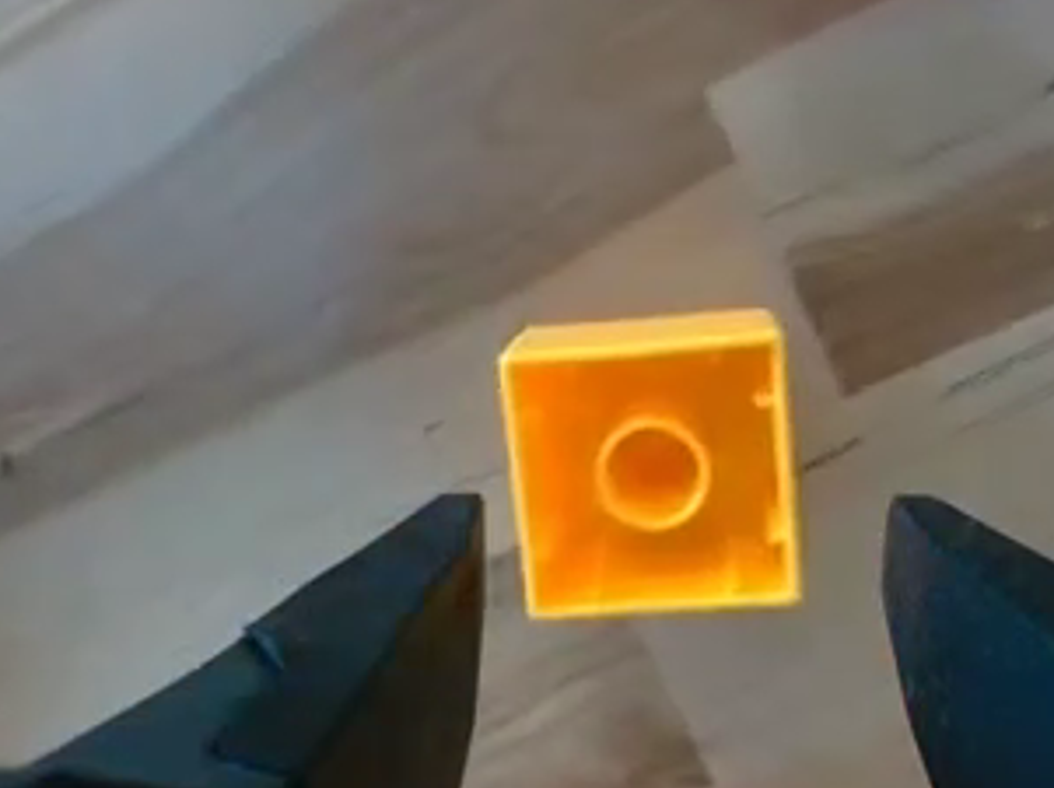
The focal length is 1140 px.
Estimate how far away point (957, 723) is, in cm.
9.1
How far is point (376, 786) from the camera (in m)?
0.068
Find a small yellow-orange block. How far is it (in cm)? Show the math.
Location: (649, 446)
Edge pixels: (512, 478), (788, 455)
Size in the image = √((788 − 512)² + (478 − 455)²) = 277 px
Real size ≈ 3.2 cm
Distance = focal length × real size / size in the image = 1140 × 3.2 / 277 = 13.2 cm
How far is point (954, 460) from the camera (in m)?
0.148
